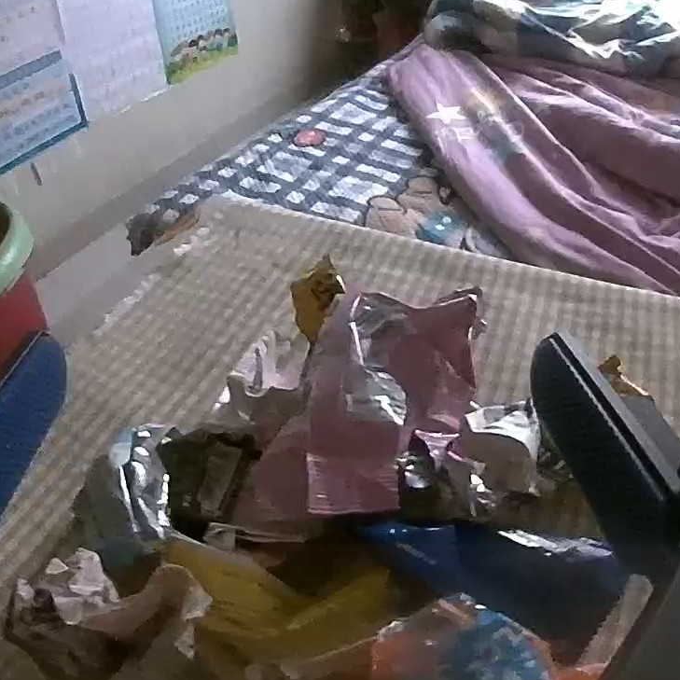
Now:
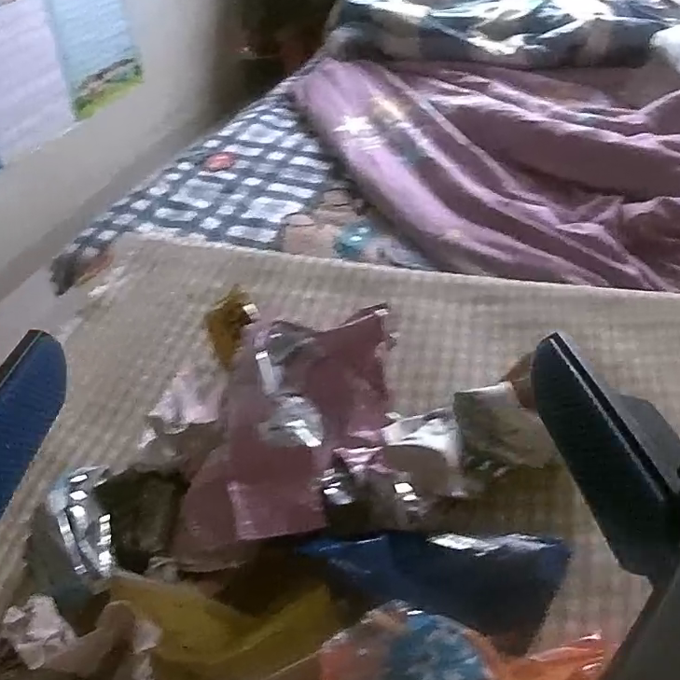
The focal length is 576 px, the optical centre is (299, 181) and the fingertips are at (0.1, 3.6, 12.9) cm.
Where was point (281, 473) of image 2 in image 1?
[360, 449]
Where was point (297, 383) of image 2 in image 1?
[383, 359]
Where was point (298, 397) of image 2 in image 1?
[384, 373]
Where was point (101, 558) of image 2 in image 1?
[157, 517]
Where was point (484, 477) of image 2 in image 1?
[557, 476]
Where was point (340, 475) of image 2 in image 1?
[416, 458]
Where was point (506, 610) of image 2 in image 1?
[562, 616]
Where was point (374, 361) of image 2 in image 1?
[462, 345]
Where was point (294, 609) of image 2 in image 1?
[350, 591]
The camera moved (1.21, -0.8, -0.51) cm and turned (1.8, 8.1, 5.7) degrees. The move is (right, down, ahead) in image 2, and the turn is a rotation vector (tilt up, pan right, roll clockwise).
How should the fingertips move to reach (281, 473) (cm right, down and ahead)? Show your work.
Match in image 1: (360, 449)
Lens distortion: too large to triangulate
Depth by eye ≈ 20.0 cm
Right of the camera ≈ -0.7 cm
Down from the camera ≈ 11.2 cm
From the fingertips = (right, down, depth) − fingertips = (-0.7, 11.2, 20.0) − (0.1, 3.6, 12.9) = (-0.8, 7.6, 7.1) cm
Would closing now pinch that exact spot? no
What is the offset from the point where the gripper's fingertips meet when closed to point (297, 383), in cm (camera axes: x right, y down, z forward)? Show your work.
Match in image 1: (383, 359)
Lens distortion: too large to triangulate
Depth by eye ≈ 25.3 cm
Right of the camera ≈ -0.1 cm
Down from the camera ≈ 9.3 cm
From the fingertips = (right, down, depth) − fingertips = (-0.1, 9.3, 25.3) − (0.1, 3.6, 12.9) = (-0.2, 5.7, 12.4) cm
Would closing now pinch that exact spot? no
